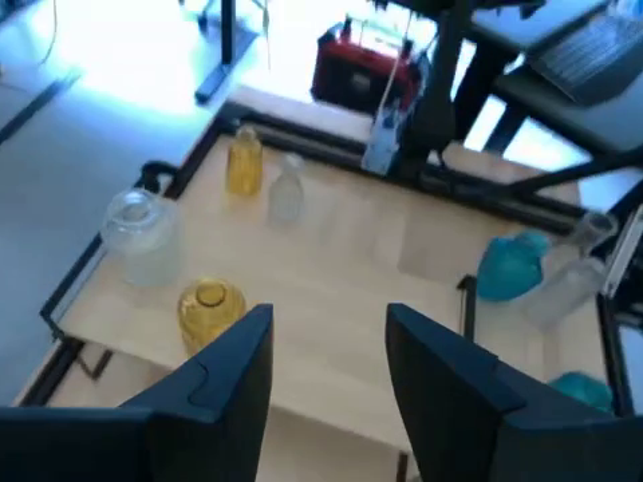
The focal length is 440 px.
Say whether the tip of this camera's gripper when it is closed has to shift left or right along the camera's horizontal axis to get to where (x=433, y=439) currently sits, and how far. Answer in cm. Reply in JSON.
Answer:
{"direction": "right", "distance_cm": 1.9}

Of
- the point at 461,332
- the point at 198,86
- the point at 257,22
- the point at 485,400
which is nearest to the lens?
the point at 485,400

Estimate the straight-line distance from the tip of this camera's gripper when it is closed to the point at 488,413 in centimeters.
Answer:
5.2

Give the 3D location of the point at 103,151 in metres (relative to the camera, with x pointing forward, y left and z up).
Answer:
(1.870, 0.976, 0.400)

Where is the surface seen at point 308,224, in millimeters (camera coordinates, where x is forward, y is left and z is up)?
(746, 23, 28)

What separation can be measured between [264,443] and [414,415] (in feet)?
1.598

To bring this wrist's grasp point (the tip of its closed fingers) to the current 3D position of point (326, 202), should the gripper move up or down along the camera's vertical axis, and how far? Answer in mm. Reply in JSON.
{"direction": "up", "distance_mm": 88}

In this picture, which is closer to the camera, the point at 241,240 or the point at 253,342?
the point at 253,342

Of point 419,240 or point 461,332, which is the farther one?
point 419,240

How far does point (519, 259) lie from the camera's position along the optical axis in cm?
63.0

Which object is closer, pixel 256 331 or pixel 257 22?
pixel 256 331

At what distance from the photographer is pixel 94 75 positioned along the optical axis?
2175 millimetres

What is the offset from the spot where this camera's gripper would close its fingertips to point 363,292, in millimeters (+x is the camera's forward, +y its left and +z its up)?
(391, -46, -39)

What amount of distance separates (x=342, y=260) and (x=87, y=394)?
14.05 inches

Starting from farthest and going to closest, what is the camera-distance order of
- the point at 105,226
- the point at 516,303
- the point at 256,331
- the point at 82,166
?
1. the point at 82,166
2. the point at 516,303
3. the point at 105,226
4. the point at 256,331

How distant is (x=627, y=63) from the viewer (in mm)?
1107

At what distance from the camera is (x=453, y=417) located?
7.3cm

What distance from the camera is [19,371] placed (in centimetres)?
126.8

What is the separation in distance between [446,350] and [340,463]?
507 millimetres

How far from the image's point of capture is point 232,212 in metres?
0.729

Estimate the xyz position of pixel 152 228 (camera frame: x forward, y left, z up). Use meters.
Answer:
(0.401, 0.161, 0.012)

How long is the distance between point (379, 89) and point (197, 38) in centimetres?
119.4

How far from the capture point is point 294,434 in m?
0.531

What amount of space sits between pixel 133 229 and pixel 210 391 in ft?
1.209

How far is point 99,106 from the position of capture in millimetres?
2044

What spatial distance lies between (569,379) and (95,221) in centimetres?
164.1

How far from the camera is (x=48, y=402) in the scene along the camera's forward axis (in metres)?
0.499
